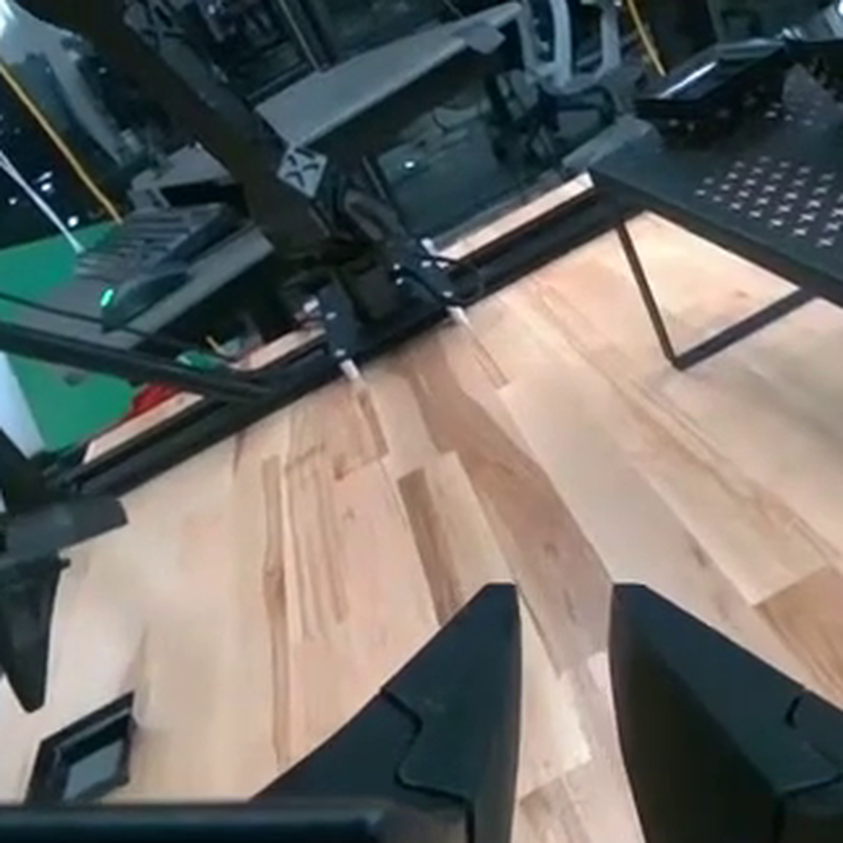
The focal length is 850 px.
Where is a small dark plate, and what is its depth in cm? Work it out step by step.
Pixel: (79, 768)
Opposite edges: (27, 792), (135, 733)
Apparent span = sqrt((135 - 27)^2 + (792 - 733)^2) = 123 px
Actual span: about 6.7 cm
Depth = focal length * actual span / apparent span = 850 * 6.7 / 123 = 46.3 cm
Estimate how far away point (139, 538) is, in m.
0.680
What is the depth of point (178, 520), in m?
0.676
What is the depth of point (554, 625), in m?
0.402
